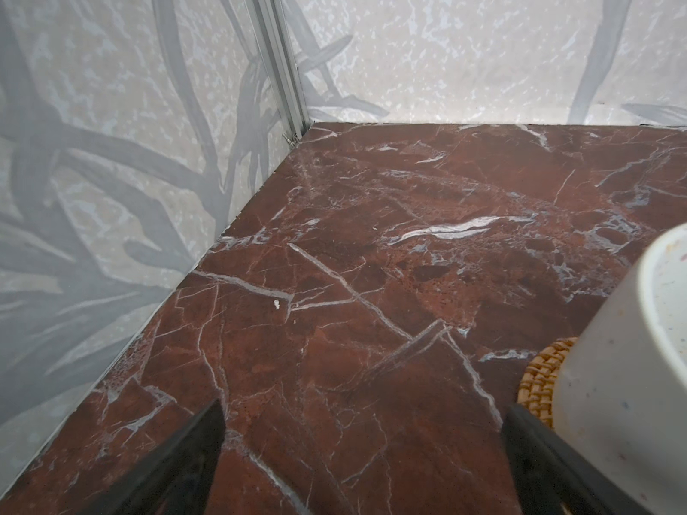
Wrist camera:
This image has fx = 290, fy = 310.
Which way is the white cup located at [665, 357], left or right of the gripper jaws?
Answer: right
